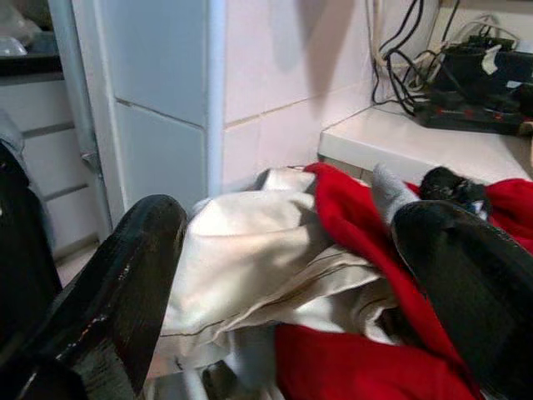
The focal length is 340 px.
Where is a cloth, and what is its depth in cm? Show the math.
Location: (322, 366)
Edges: (276, 362), (445, 362)
Size in the image = 445 - 276 = 169 px
Physical size ~ 7.7 cm
Depth = focal length * physical size / size in the image = 340 * 7.7 / 169 = 15.5 cm
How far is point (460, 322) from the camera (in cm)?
7.5
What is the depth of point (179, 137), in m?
0.287
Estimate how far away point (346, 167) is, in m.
0.473
